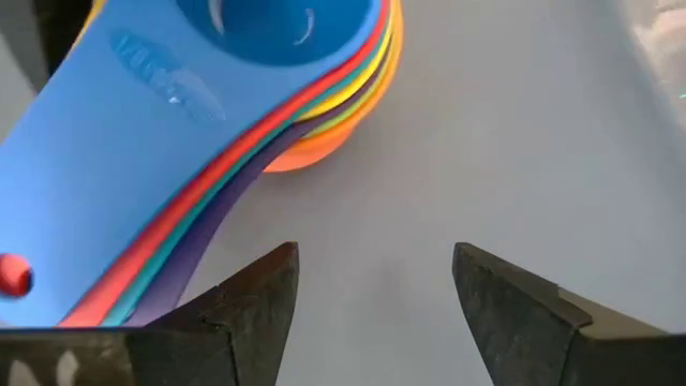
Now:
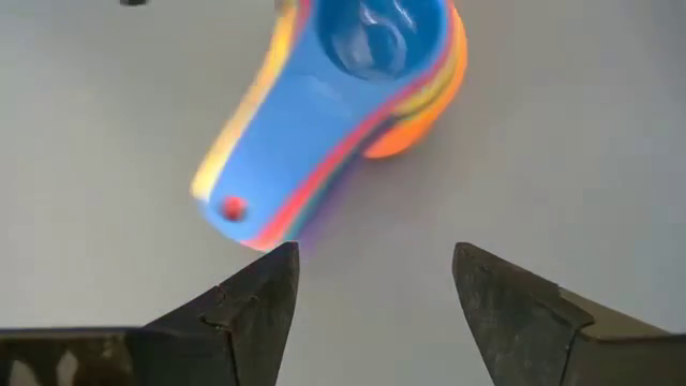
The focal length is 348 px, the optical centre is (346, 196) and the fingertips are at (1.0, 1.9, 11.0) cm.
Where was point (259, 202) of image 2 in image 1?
[64, 256]
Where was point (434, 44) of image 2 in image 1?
[361, 23]
